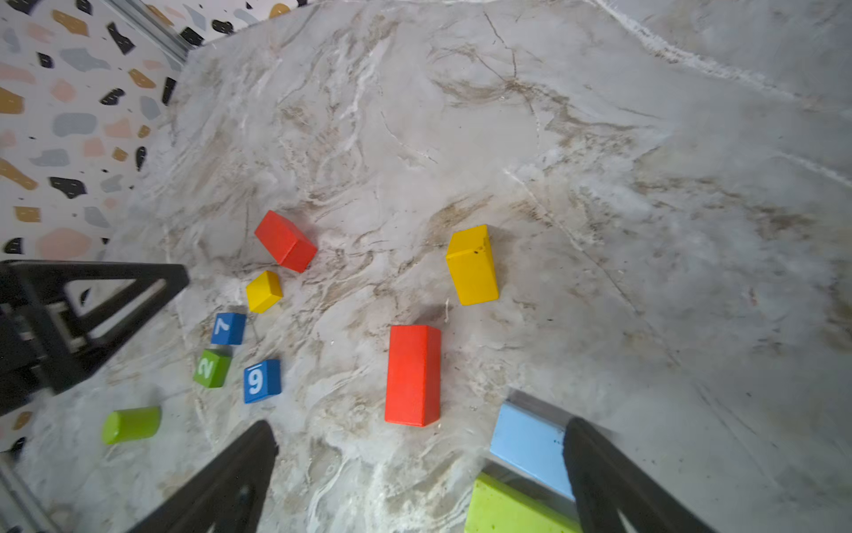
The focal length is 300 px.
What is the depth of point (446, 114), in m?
0.29
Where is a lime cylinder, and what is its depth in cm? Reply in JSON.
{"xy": [131, 424], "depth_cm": 31.1}
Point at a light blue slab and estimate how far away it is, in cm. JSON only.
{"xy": [528, 439], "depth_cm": 17.9}
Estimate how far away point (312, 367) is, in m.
0.27
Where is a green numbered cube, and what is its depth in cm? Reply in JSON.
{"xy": [214, 363], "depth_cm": 30.3}
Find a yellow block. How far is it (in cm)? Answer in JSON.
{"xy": [468, 252], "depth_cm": 20.9}
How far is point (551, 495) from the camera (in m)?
0.18
